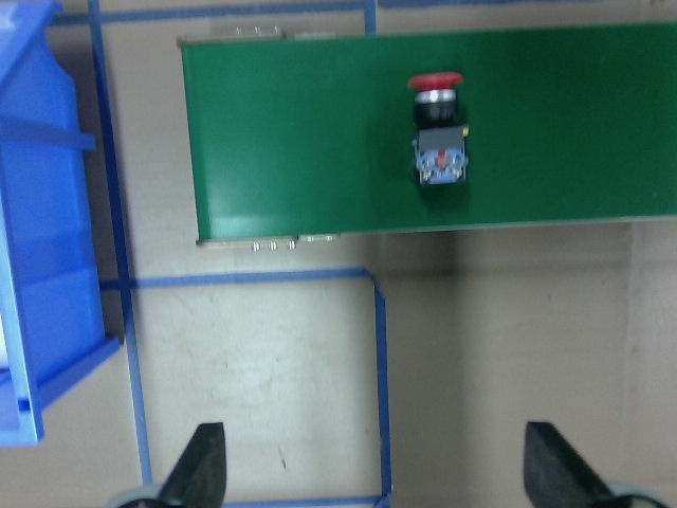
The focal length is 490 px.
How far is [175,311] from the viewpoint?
1.534 feet

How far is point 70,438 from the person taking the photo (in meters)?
0.486

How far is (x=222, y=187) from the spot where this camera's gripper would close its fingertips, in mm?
269

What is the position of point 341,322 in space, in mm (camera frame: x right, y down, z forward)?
(0, 63, 471)

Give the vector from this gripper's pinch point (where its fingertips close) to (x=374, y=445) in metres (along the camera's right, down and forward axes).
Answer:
(0.021, 0.131, 0.329)

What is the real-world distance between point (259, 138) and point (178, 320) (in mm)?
201

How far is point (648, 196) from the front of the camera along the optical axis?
38.3 centimetres

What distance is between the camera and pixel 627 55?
0.370m

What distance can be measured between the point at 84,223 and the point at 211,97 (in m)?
0.172

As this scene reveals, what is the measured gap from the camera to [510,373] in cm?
47.9

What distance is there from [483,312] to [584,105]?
20.1 cm

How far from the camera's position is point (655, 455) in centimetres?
49.4

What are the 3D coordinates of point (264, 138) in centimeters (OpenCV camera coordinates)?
(-5.9, -9.1, 37.6)

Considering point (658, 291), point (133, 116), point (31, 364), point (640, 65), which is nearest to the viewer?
point (31, 364)

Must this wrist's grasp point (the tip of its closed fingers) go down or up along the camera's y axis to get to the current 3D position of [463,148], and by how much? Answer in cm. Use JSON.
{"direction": "up", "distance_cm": 13.6}

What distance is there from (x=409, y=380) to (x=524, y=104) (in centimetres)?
27.0

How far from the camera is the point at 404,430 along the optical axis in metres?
0.487

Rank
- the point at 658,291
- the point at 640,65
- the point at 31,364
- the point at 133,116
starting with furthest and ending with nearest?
the point at 658,291 > the point at 133,116 > the point at 640,65 > the point at 31,364

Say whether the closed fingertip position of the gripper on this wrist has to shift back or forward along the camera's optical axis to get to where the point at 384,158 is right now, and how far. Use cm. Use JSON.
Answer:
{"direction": "forward", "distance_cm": 21.8}

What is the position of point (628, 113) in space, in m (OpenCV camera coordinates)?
(0.221, -0.109, 0.376)

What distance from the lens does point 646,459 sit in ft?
1.621

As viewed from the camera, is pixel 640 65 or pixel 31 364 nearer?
pixel 31 364

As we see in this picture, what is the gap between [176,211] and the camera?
1.487 ft

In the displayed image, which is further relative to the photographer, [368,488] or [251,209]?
[368,488]

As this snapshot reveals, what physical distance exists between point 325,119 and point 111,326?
0.937 ft

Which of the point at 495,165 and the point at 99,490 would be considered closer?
the point at 495,165

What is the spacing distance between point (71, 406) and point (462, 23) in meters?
0.514
